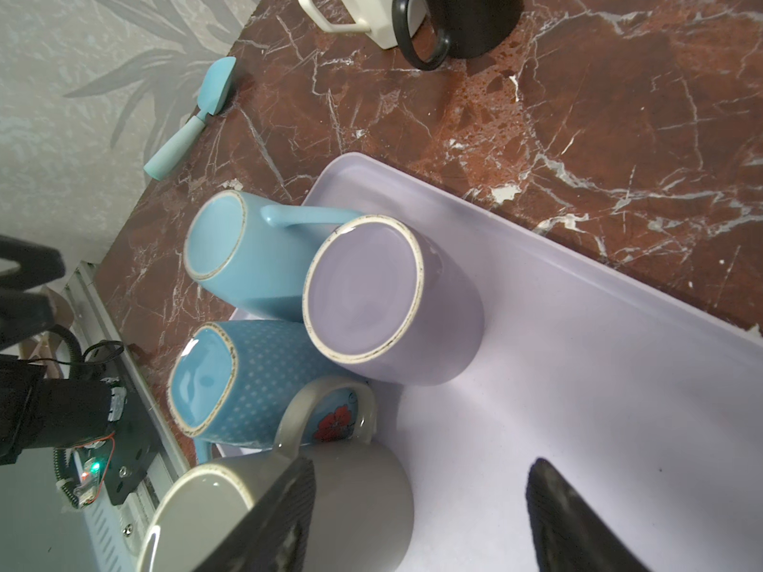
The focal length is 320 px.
Which direction, left or right, must x grow across the image so that the light blue mug at (x=254, y=241) gets a smaller x than the black mug at (x=473, y=25)? Answer: right
The light blue mug at (x=254, y=241) is not as close as the black mug at (x=473, y=25) to which side edge of the photo, left or right? Answer: right
In an unaltered print of this photo, which half, right or left, should you tell a friend to check for the part of the tray at (x=718, y=447)? Answer: right
